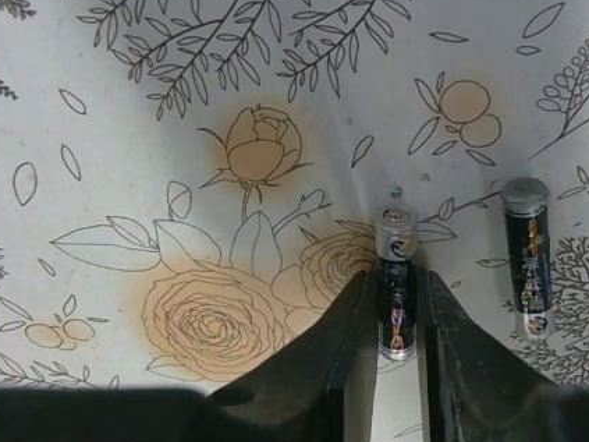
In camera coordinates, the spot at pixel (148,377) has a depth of 181 mm.
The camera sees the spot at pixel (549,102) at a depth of 116 mm.
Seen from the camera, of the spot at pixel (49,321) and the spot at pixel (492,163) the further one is the spot at pixel (49,321).
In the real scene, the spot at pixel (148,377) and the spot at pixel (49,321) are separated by 30 mm, point to point.
